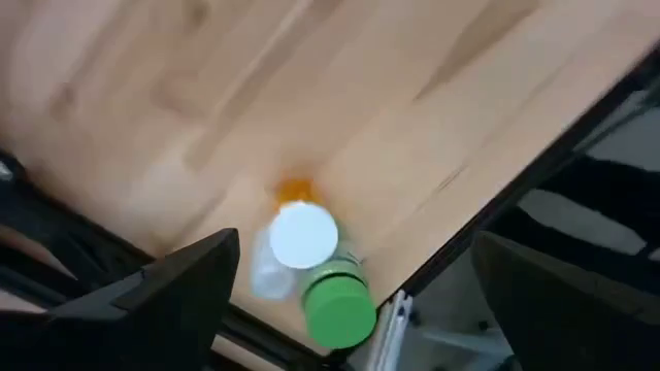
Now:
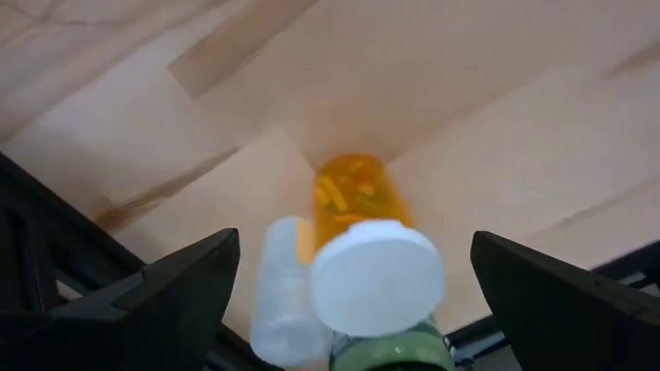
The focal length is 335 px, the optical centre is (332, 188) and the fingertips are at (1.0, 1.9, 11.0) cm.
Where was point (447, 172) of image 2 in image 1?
[350, 175]
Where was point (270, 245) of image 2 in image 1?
[257, 241]
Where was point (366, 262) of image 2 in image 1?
[292, 225]
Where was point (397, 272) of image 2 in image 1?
[310, 228]
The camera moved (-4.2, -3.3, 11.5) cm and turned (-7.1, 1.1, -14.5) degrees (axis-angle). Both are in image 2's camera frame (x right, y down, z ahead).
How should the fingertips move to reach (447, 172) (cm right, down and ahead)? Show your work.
Same point in image 1: (350, 175)
Lens distortion: small
With the camera's turn undone = (350, 175) rotated by (7.1, -1.1, 14.5) degrees = (352, 138)
Parallax in x = 352 − 447 = -95 px
Pixels from centre = 352 − 332 = 20 px
Depth = (focal length × move right − pixels from centre × move ahead) ÷ parallax = (335 × (-4.2) − 20 × 11.5) ÷ (-95) = (-1407 − 230) ÷ (-95) = -1637 ÷ (-95) = 17.2 cm
Right of the camera = (x − centre x) × depth ÷ focal length = (447 − 332) × 17.2 ÷ 335 = 5.9 cm
Down from the camera = (y − centre y) × depth ÷ focal length = (172 − 188) × 17.2 ÷ 335 = -0.8 cm
From the fingertips = (right, down, depth) − fingertips = (5.9, -0.8, 17.2) − (1.0, 1.9, 11.0) = (4.9, -2.7, 6.2) cm
If I closed now, would that point be between the fingertips? no
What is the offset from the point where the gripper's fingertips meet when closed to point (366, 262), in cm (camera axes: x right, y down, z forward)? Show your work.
Same point in image 1: (292, 225)
Lens distortion: small
With the camera's turn undone = (292, 225) rotated by (7.1, -1.1, 14.5) degrees = (283, 172)
Parallax in y = 172 − 262 = -90 px
Pixels from centre = 172 − 188 = -16 px
Depth = (focal length × move down − pixels from centre × move ahead) ÷ parallax = (335 × (-3.3) − (-16) × 11.5) ÷ (-90) = (-1105.5 − (-184)) ÷ (-90) = -921.5 ÷ (-90) = 10.2 cm
Right of the camera = (x − centre x) × depth ÷ focal length = (366 − 332) × 10.2 ÷ 335 = 1.0 cm
Down from the camera = (y − centre y) × depth ÷ focal length = (262 − 188) × 10.2 ÷ 335 = 2.3 cm
From the fingertips = (right, down, depth) − fingertips = (1.0, 2.3, 10.2) − (1.0, 1.9, 11.0) = (0.0, 0.4, -0.8) cm
If I closed now, would that point be between the fingertips? yes
